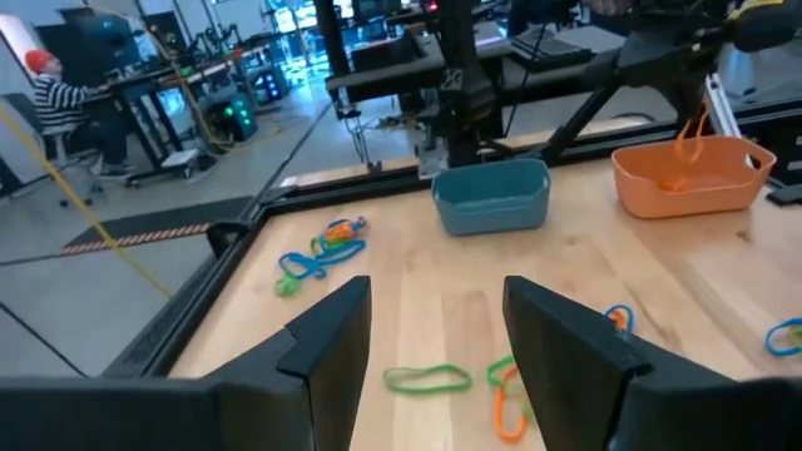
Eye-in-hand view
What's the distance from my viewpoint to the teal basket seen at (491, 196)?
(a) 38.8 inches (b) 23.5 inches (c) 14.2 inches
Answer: (b)
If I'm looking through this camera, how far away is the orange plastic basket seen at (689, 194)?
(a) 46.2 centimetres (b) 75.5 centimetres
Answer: (a)
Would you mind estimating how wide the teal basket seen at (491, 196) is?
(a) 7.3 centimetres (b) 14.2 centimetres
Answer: (b)
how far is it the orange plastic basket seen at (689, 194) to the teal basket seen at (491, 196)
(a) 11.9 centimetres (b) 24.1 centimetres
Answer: (b)
